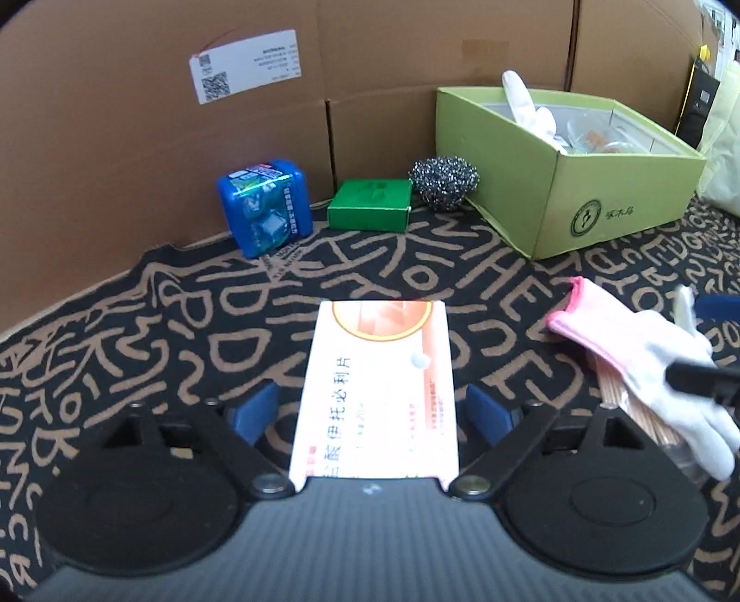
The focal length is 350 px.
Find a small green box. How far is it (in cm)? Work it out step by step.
Pixel: (363, 203)
Endpoints: (330, 202), (409, 206)
Size in pixels = √((409 - 330)² + (206 - 202)²) = 79 px
True size ≈ 6.0 cm
Distance from the camera = focal length · true size / size in pixels = 350 · 6.0 / 79 = 26.6 cm
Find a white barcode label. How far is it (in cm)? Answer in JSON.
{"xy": [235, 67], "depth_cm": 19.0}
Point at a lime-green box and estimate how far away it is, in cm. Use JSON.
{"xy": [548, 201], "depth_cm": 19.2}
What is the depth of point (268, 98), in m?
0.219
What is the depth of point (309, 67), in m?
0.216
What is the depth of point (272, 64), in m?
0.201
